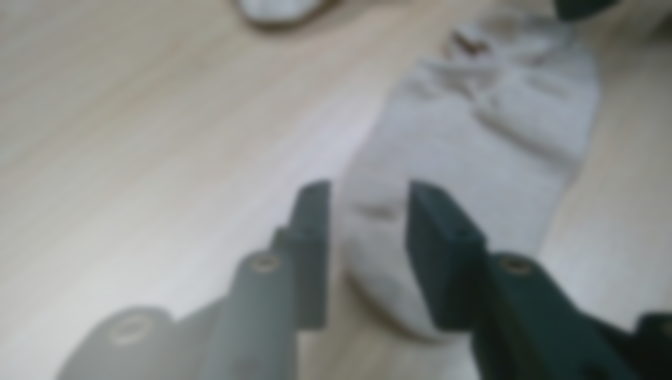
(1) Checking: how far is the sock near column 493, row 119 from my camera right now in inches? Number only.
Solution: 6
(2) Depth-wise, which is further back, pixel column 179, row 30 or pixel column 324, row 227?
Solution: pixel column 179, row 30
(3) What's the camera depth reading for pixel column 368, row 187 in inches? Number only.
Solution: 6
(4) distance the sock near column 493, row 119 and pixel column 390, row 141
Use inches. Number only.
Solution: 2
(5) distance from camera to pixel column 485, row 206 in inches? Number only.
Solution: 5
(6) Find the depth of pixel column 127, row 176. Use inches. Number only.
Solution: 6
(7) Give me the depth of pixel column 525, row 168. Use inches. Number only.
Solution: 6
